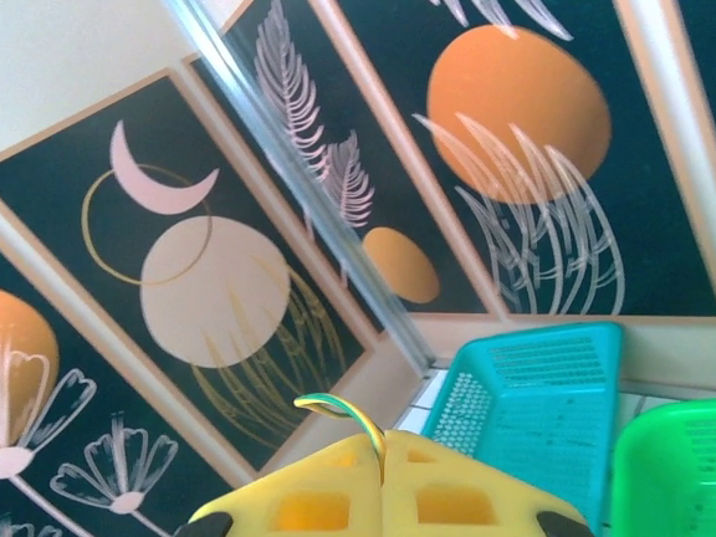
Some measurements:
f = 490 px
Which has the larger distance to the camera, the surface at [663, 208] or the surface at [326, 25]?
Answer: My answer is the surface at [326, 25].
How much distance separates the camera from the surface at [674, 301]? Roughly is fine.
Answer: About 59 cm.
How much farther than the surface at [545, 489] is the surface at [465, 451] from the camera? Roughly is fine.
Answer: 10 cm more distance.
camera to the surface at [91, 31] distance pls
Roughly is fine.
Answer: Estimated at 73 cm.
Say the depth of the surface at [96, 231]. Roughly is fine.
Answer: It's 72 cm away.
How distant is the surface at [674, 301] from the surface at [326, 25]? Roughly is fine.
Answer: I'd say 58 cm.
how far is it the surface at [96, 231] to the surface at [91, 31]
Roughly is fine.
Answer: Estimated: 30 cm.
